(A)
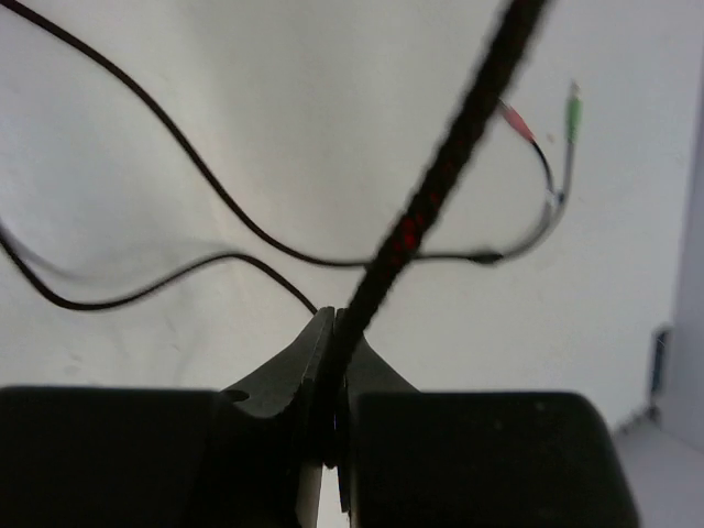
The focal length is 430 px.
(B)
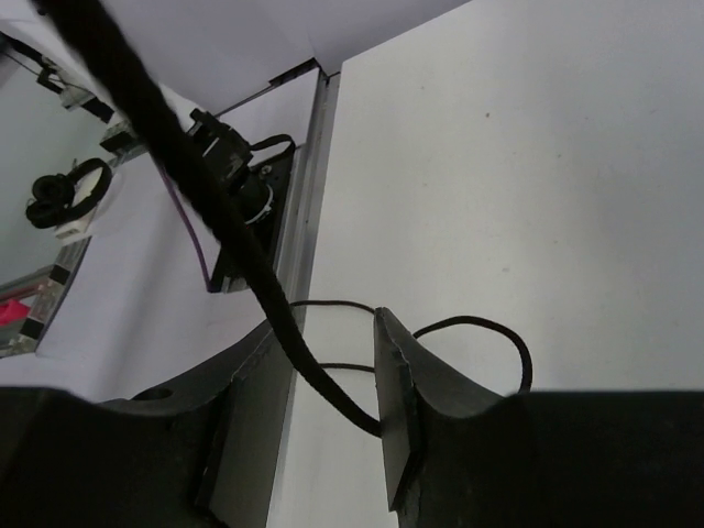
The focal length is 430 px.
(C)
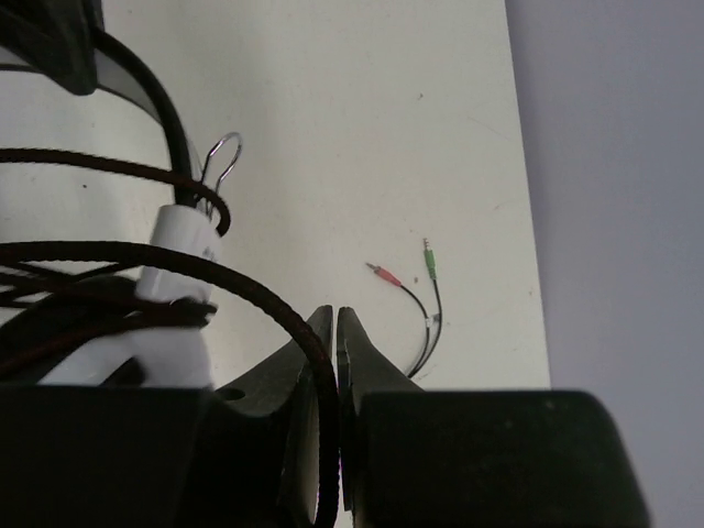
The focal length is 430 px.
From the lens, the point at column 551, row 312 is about 0.603 metres away.
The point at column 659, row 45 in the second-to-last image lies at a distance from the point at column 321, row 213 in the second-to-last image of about 0.376 metres.
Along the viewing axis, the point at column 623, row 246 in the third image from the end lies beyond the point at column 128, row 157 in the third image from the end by 0.219 metres.
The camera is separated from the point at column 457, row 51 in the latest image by 0.509 metres.
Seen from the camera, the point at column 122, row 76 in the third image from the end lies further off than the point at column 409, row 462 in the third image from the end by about 0.181 metres.
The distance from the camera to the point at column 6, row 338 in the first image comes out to 0.220 metres.
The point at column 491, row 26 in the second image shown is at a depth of 0.548 metres.
